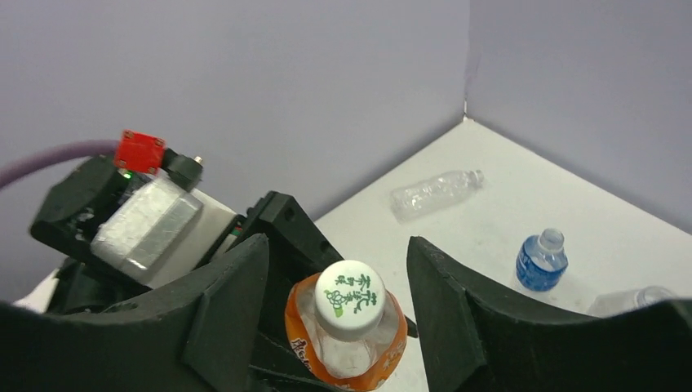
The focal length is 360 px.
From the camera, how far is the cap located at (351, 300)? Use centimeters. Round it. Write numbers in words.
fourteen centimetres
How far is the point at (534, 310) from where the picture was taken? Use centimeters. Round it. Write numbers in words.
seven centimetres
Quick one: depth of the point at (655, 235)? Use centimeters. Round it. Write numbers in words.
sixty-five centimetres
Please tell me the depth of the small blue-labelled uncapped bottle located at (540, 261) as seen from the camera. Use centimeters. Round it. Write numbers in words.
forty-nine centimetres
